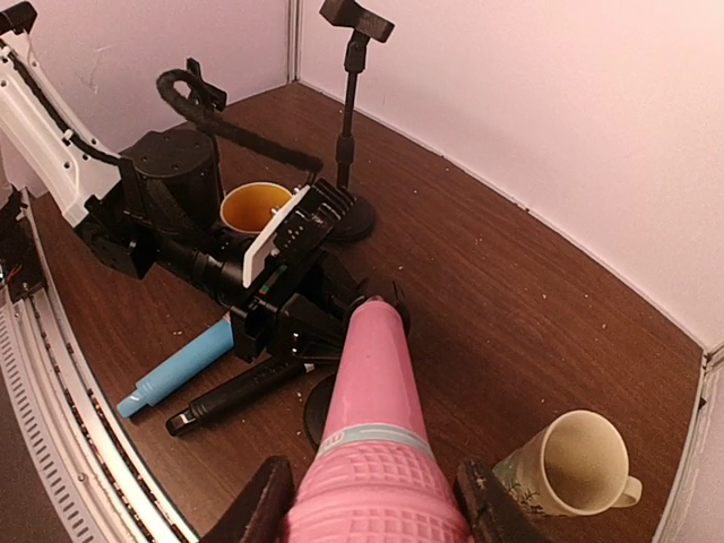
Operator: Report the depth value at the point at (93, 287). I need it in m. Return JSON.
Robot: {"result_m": 0.450}
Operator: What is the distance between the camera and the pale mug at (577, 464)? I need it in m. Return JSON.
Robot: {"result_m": 0.307}
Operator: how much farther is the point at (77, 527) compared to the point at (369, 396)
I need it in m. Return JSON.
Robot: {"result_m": 0.139}
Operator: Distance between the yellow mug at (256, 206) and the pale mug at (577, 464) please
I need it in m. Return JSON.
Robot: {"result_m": 0.467}
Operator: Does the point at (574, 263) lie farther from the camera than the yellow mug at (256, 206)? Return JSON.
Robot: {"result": true}
